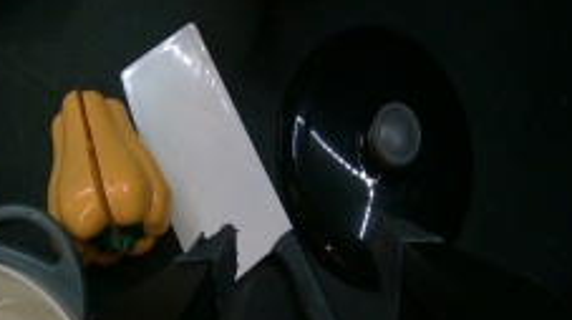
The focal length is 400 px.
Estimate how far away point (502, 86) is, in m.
0.23
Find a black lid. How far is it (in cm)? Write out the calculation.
Location: (379, 147)
Endpoints: (286, 199), (458, 99)
Size in the image = sqrt((458 - 286)^2 + (199 - 99)^2) = 199 px
Real size: about 10.7 cm
Depth = focal length * real size / size in the image = 400 * 10.7 / 199 = 21.5 cm
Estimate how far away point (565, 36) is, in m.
0.24
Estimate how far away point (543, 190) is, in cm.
22.7
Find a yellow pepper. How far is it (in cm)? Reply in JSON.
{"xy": [99, 172], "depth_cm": 16.1}
